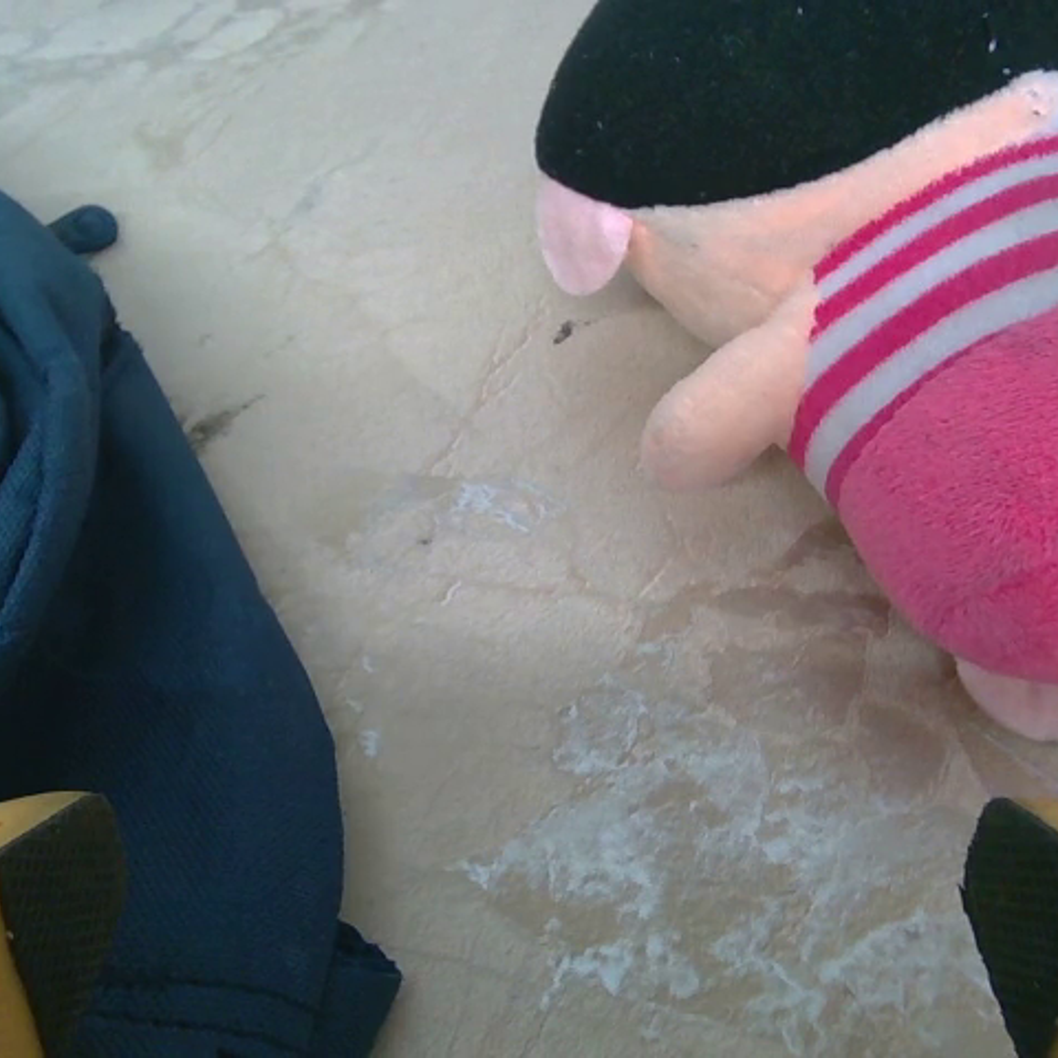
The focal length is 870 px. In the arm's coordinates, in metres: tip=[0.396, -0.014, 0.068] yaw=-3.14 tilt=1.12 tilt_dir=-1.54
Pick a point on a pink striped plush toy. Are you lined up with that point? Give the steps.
Pink striped plush toy: at (981, 331)
Spot straight below the gripper: (566, 947)
Gap right in the picture ~ 0.063 m
Gap up in the picture ~ 0.066 m
Picture right, in the arm's axes = (cos(yaw), sin(yaw)) = (cos(-3.14), sin(-3.14)) = (-1.000, -0.002)
Picture up, in the arm's axes = (-sin(yaw), cos(yaw)) = (0.002, -1.000)
Move = gap right * picture right + gap up * picture up = 0.063 * (-1.000, -0.002) + 0.066 * (0.002, -1.000) = (-0.063, -0.066) m
Goal = tip + move = (0.396, -0.014) + (-0.063, -0.066) = (0.333, -0.080) m
Length of the move = sqrt((-0.063)**2 + (-0.066)**2) = 0.091 m
Lined up (within 0.02 m)? 0.091 >= 0.02, so no
